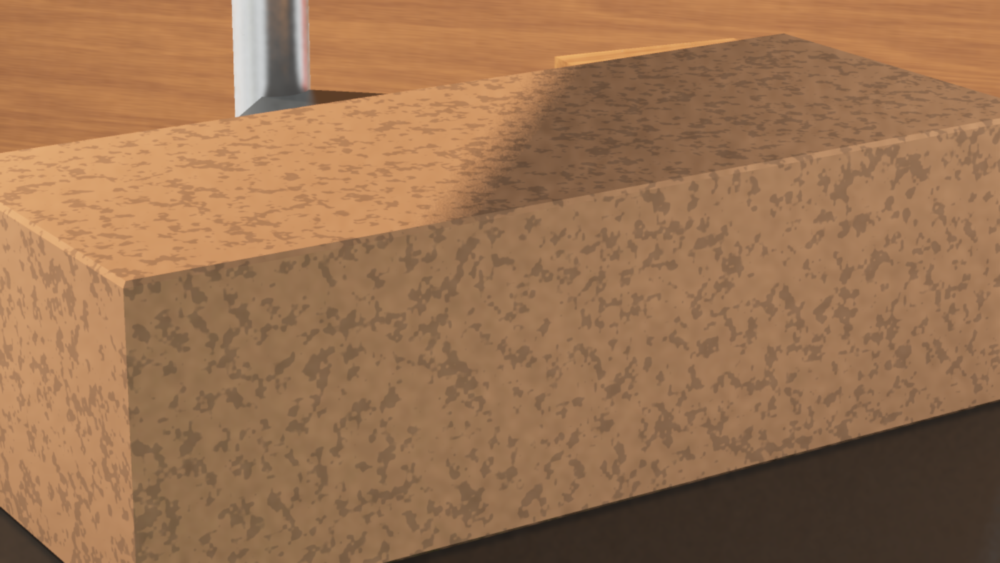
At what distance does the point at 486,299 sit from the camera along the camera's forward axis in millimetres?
399

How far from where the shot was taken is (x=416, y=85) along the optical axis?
370.4cm

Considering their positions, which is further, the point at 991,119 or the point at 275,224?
the point at 991,119

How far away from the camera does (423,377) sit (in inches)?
15.59

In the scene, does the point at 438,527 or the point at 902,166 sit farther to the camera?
the point at 902,166

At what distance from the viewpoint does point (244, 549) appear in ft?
1.27

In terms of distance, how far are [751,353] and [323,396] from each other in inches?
3.34

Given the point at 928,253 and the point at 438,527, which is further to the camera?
the point at 928,253

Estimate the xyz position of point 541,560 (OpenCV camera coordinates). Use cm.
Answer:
(0.7, 4.5, 40.5)

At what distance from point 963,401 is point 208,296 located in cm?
16.2

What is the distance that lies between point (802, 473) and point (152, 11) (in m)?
3.43

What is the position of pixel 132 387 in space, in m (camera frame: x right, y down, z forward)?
(-0.054, 0.016, 0.367)

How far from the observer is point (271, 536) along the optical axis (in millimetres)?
388

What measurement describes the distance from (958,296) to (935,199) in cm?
2.1

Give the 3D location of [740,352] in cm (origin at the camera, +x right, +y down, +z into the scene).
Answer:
(4.1, 1.2, 43.2)

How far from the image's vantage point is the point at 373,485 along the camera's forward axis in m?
0.40

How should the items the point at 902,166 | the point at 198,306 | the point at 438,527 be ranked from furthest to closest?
the point at 902,166 > the point at 438,527 > the point at 198,306

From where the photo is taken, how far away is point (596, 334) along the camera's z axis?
413mm

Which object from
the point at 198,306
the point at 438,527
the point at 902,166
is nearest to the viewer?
the point at 198,306

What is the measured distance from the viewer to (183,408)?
37.3 centimetres

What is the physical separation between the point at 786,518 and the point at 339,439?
0.264ft

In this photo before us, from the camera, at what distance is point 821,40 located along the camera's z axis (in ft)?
11.49
